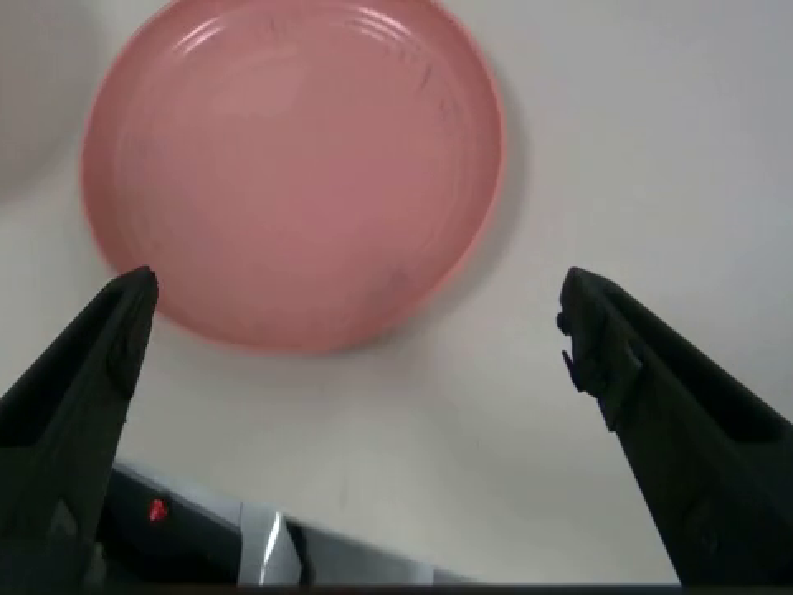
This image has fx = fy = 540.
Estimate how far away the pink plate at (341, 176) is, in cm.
21.3
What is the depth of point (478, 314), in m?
0.206
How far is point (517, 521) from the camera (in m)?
0.187
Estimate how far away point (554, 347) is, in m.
0.200
